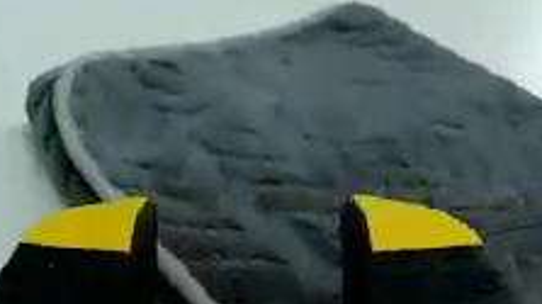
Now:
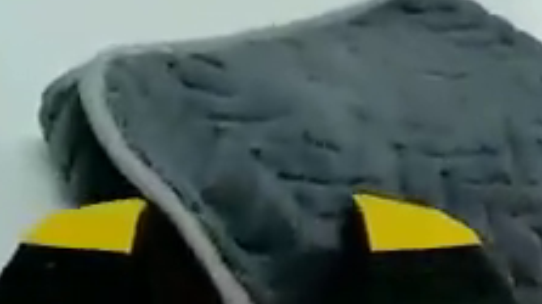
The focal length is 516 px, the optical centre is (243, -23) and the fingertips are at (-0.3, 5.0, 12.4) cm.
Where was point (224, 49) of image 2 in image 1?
[177, 57]
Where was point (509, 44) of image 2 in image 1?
[427, 58]
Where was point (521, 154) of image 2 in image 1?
[421, 146]
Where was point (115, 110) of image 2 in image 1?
[75, 111]
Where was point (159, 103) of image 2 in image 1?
[117, 98]
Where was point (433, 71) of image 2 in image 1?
[354, 79]
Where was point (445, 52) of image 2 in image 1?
[367, 63]
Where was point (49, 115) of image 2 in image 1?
[34, 104]
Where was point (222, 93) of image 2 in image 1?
[172, 92]
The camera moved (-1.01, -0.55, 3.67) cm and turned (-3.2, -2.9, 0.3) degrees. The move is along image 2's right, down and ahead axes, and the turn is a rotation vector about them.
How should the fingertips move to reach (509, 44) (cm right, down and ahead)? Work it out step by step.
Match in image 1: (427, 58)
Lens distortion: too large to triangulate
Estimated depth ≈ 24.3 cm
Right of the camera ≈ 14.0 cm
Down from the camera ≈ 3.6 cm
From the fingertips = (right, down, depth) − fingertips = (14.0, 3.6, 24.3) − (-0.3, 5.0, 12.4) = (14.3, -1.4, 11.9) cm
Between the fingers? no
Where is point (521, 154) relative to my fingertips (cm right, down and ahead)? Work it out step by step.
Match in image 1: (421, 146)
Lens distortion: too large to triangulate
Estimated depth ≈ 15.7 cm
Right of the camera ≈ 9.9 cm
Down from the camera ≈ 6.3 cm
From the fingertips = (right, down, depth) − fingertips = (9.9, 6.3, 15.7) − (-0.3, 5.0, 12.4) = (10.2, 1.3, 3.3) cm
Between the fingers? no
